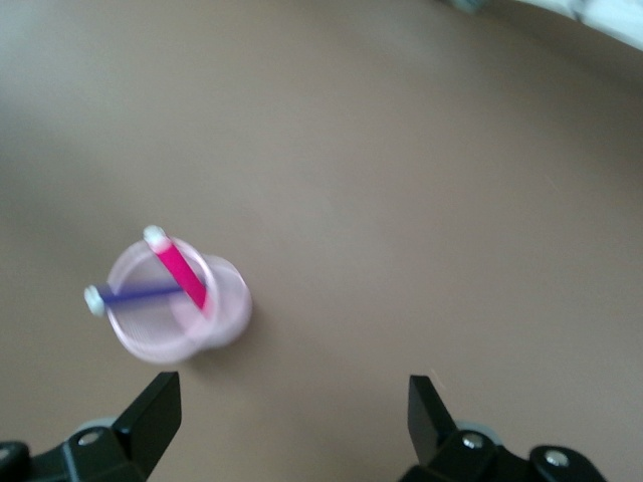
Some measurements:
| the pink pen along-axis offset from the jaw tips | 15.5 centimetres |
| the pink pen left or right of hand | left |
| Cam view up-or-down from the gripper axis for the pink pen | up |
